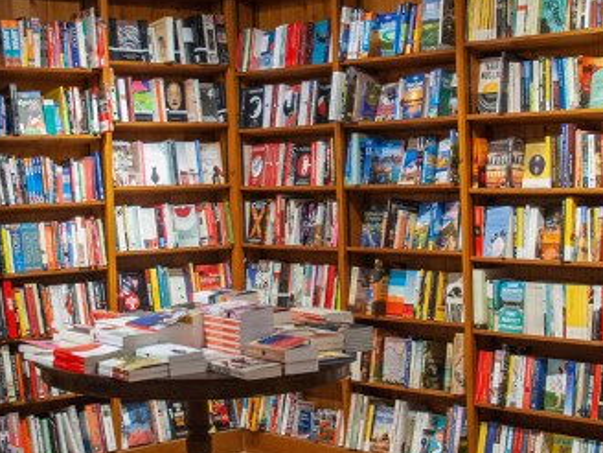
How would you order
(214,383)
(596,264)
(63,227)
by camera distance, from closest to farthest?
(214,383) < (596,264) < (63,227)

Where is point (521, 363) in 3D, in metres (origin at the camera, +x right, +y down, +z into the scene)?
(1.01, 0.63, 5.68)

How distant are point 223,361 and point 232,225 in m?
2.47

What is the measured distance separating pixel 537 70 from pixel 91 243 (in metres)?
2.48

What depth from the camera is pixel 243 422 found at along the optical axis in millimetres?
6933

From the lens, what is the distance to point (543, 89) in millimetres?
5569

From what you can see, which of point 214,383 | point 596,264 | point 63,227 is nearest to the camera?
point 214,383

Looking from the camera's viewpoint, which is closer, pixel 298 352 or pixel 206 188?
pixel 298 352

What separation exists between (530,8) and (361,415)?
2.24 m

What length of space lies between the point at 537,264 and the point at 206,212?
2.04 metres

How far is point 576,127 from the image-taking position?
5534mm

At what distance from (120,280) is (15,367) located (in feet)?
2.50

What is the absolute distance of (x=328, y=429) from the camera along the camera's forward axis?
21.4 ft

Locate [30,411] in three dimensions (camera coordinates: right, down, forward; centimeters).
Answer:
(-139, 94, 628)

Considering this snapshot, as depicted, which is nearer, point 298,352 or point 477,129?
point 298,352

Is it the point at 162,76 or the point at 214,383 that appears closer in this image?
the point at 214,383

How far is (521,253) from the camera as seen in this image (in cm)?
570

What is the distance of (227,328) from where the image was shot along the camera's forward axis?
4.65m

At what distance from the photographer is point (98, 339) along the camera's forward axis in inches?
187

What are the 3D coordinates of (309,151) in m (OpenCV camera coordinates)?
(0.04, -0.41, 6.64)

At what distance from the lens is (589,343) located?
5.41 metres

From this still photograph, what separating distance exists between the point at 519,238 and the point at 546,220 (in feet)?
0.51

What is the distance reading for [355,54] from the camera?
20.7ft
